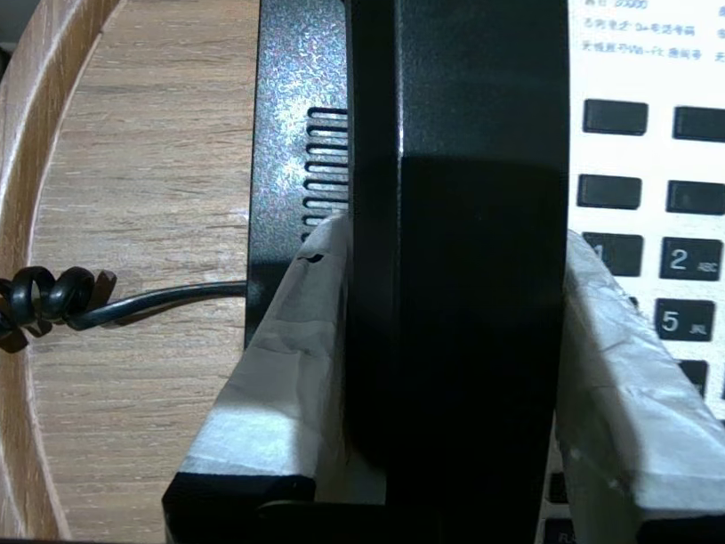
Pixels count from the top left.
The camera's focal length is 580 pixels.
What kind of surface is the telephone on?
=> A wooden surface.
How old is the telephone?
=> Can't tell from the photo.
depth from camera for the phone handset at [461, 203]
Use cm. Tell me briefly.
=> Somewhere near 10.2 centimetres.
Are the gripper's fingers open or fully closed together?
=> Open, with a gap between them.
